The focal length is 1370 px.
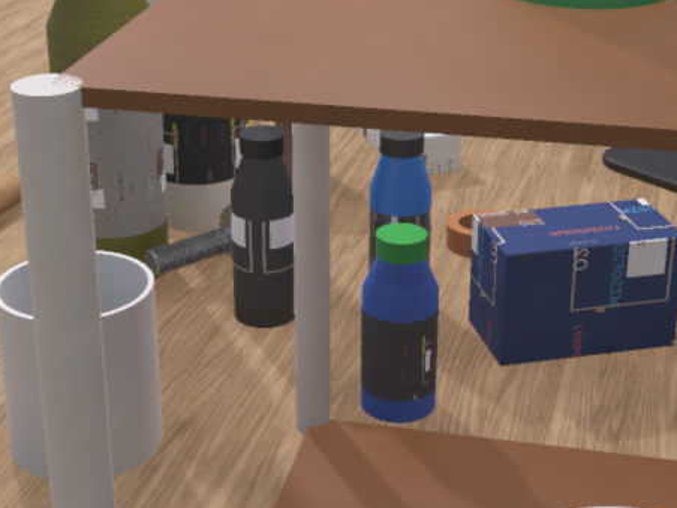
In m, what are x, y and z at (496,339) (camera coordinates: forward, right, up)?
(0.886, 0.102, -0.055)

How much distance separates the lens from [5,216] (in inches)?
43.36

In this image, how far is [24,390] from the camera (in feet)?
2.462

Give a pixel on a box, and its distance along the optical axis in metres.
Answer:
(575, 280), 0.870 metres

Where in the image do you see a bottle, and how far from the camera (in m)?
(262, 231), 0.900 m

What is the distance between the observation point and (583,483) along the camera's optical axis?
2.483 ft

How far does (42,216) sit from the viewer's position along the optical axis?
39.9 centimetres

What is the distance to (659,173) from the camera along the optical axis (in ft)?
3.812

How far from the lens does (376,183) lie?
914 mm

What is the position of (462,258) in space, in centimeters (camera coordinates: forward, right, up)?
(103.2, 9.3, -0.3)

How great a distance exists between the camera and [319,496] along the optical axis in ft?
2.443

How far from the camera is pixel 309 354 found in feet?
2.585
